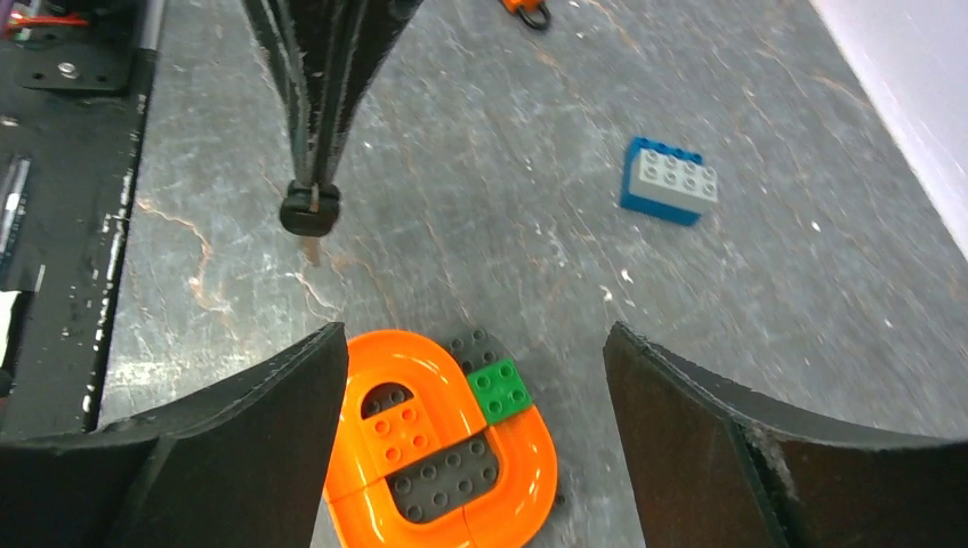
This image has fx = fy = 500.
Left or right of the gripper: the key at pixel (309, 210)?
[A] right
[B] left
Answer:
[B]
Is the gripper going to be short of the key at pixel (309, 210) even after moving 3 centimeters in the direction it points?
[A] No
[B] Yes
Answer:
[B]
